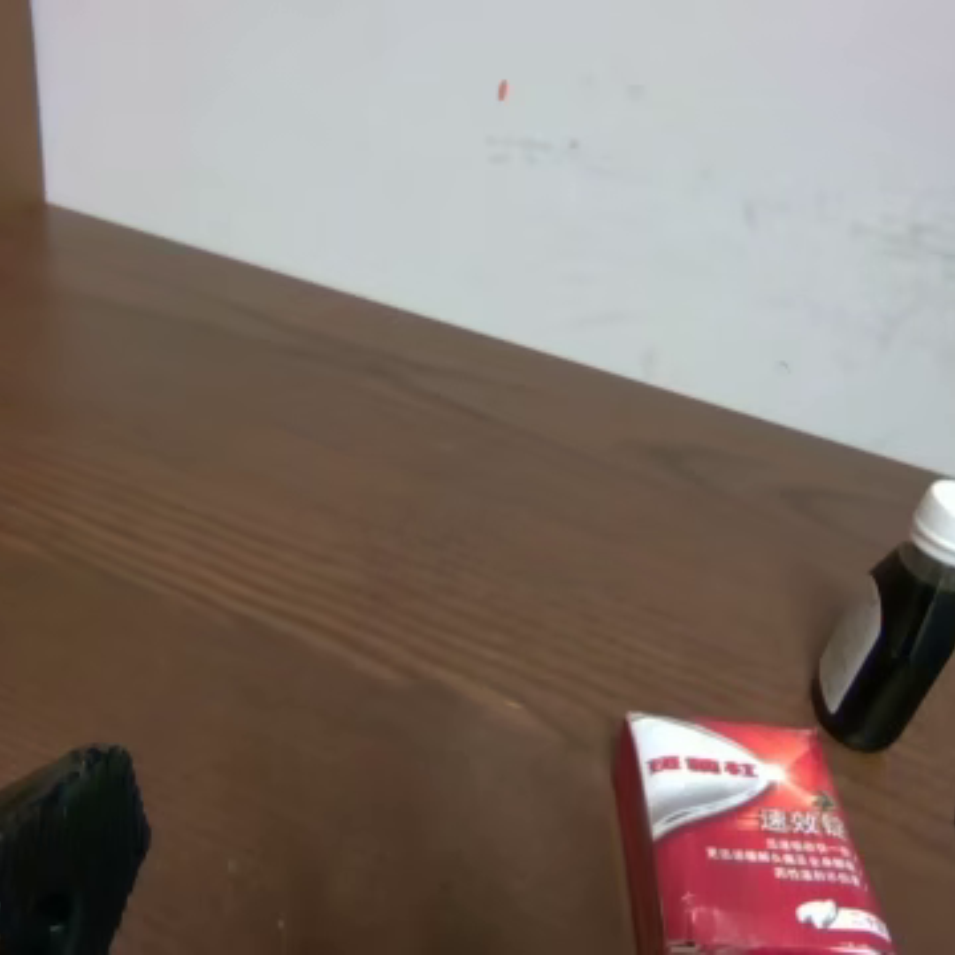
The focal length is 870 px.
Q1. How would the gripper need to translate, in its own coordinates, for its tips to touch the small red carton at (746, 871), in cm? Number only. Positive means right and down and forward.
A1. [+6.3, +13.9, +10.2]

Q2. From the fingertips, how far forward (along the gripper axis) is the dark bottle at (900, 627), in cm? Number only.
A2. 19.9

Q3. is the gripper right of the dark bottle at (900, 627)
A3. no

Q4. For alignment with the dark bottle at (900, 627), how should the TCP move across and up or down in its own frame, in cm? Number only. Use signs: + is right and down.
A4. [+14.1, +12.3]

